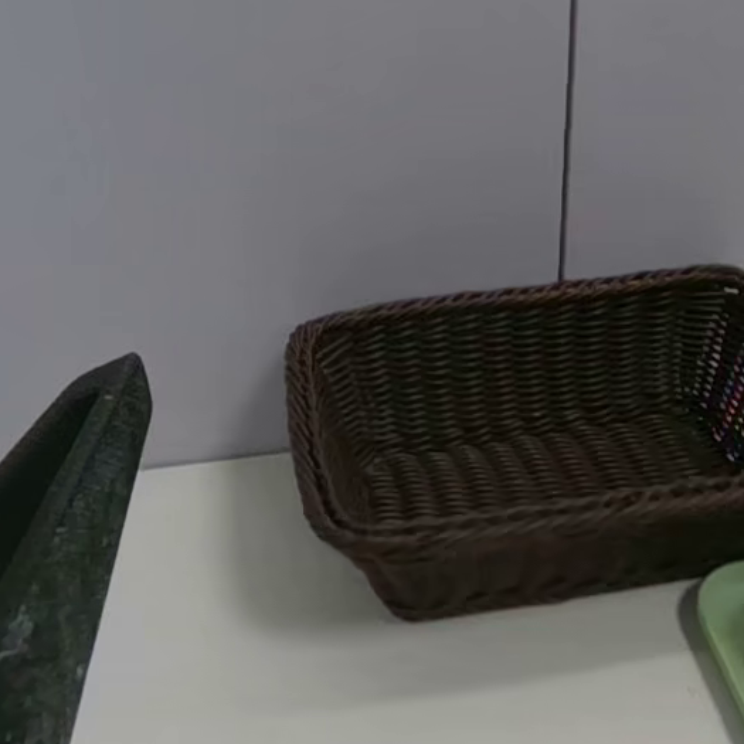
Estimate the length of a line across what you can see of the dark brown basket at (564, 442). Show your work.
Real span ≈ 18.7 cm
Edges: (548, 285), (589, 592)
Span in the image = √((589 - 548)² + (592 - 285)²) = 310 px
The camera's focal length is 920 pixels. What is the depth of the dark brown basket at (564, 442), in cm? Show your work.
Distance = focal length · real span / span in the image = 920 · 18.7 / 310 = 55.5 cm
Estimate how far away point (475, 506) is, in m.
0.55
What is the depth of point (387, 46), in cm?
47.5
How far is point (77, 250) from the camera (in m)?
0.52
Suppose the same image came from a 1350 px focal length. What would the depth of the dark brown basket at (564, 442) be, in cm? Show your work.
Distance = focal length · real span / span in the image = 1350 · 18.7 / 310 = 81.4 cm
